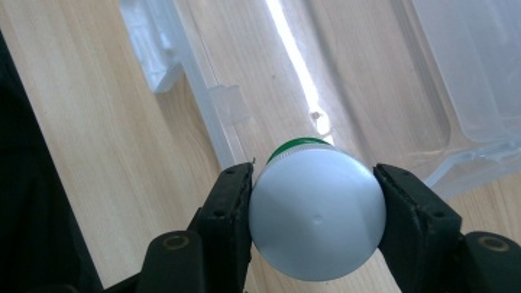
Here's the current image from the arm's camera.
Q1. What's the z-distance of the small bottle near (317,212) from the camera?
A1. around 0.086 m

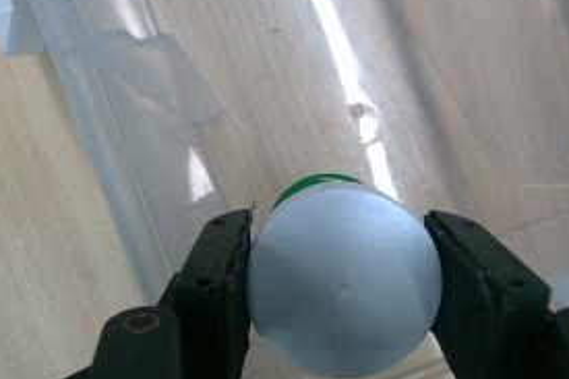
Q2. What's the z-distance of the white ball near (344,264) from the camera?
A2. around 0.086 m

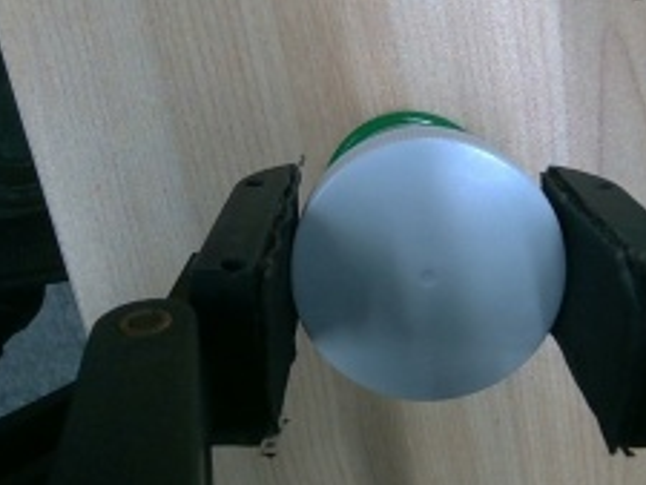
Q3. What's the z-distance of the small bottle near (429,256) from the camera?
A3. around 0.083 m

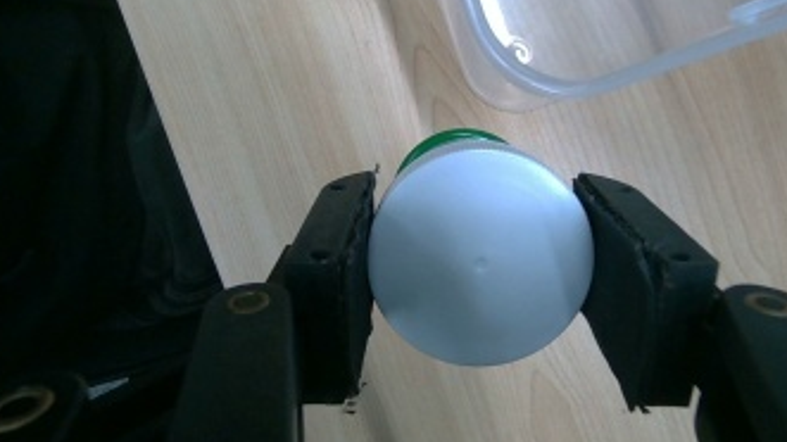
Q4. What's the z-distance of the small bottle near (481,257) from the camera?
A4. around 0.086 m

